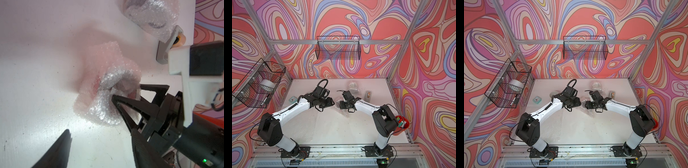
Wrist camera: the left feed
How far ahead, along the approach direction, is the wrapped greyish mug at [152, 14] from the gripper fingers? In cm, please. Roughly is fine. Roughly 20 centimeters.
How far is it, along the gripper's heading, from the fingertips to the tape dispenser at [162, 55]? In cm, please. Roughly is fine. I'd say 27 centimeters.
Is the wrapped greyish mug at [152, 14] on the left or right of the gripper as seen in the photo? Pretty sure it's right.
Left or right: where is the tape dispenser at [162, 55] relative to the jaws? Easy: right.
